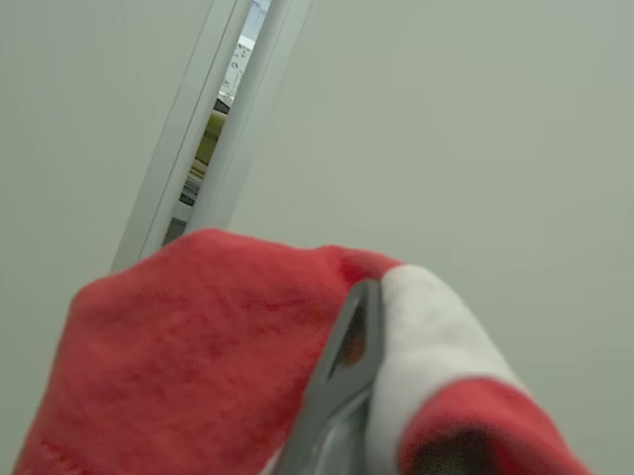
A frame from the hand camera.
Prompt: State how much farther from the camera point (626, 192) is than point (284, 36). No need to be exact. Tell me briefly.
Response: In this image, point (626, 192) is behind point (284, 36) by roughly 16 centimeters.

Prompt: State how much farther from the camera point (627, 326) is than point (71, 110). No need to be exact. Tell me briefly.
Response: In this image, point (627, 326) is behind point (71, 110) by roughly 23 centimeters.

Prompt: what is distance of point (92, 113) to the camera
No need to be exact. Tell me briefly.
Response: Point (92, 113) lies at roughly 48 centimeters from the camera.

